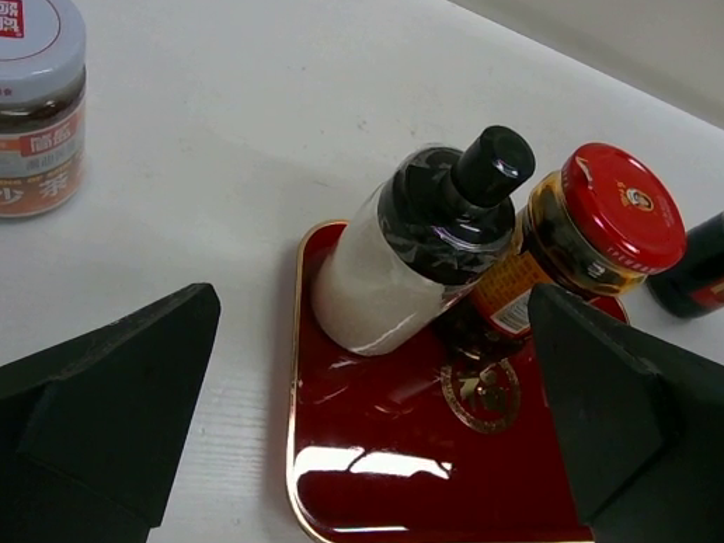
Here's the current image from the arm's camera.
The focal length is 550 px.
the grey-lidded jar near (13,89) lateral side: left
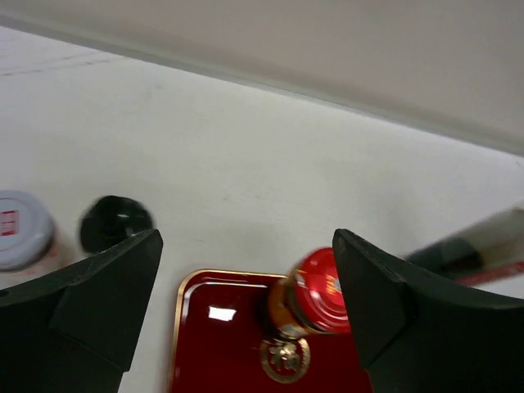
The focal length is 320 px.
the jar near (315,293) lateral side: right
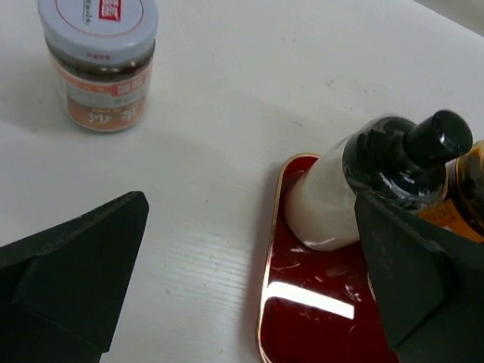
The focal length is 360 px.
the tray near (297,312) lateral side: right
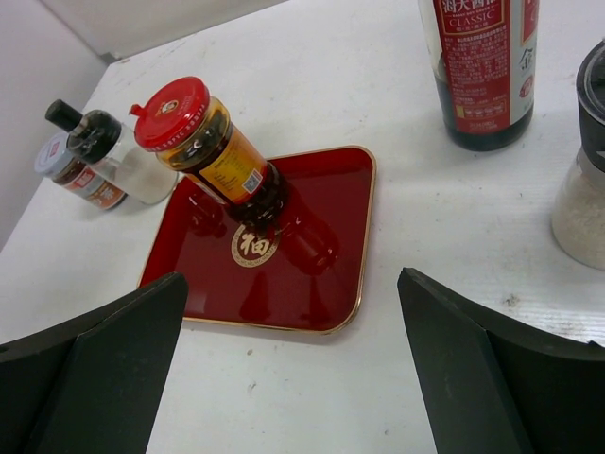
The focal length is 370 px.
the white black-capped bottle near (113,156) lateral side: left
